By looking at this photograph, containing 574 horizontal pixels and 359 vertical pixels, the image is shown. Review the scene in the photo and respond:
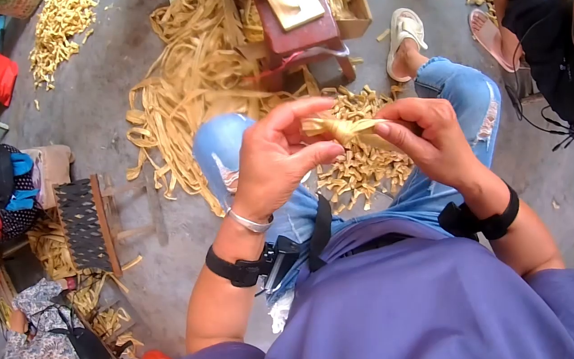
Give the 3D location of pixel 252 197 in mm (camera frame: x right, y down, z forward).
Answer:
(-32, 16, 256)

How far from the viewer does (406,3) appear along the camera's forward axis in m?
0.761

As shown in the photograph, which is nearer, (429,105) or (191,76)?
(429,105)

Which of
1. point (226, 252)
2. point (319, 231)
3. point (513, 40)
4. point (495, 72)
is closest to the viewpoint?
point (226, 252)

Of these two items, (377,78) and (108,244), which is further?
(377,78)

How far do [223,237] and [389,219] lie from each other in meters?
0.266

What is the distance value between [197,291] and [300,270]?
7.13 inches

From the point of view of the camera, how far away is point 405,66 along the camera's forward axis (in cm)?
69.7

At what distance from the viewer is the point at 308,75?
0.837 m

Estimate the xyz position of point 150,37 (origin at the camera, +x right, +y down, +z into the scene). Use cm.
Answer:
(-54.7, -56.9, 90.2)

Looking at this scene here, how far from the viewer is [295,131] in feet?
0.942

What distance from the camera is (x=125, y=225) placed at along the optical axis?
1.060m

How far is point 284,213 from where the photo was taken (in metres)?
0.431

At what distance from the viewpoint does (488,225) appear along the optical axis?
9.99 inches

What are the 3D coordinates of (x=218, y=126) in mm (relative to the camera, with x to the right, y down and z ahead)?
(-99, -77, 387)

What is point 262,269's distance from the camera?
317 millimetres

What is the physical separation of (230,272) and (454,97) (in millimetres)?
436

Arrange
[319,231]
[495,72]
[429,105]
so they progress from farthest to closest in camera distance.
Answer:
[495,72], [319,231], [429,105]

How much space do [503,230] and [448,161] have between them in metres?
0.127

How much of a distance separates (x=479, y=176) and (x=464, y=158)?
30 millimetres

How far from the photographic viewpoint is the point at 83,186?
0.706 m

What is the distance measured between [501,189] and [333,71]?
684mm

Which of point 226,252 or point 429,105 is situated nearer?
point 429,105
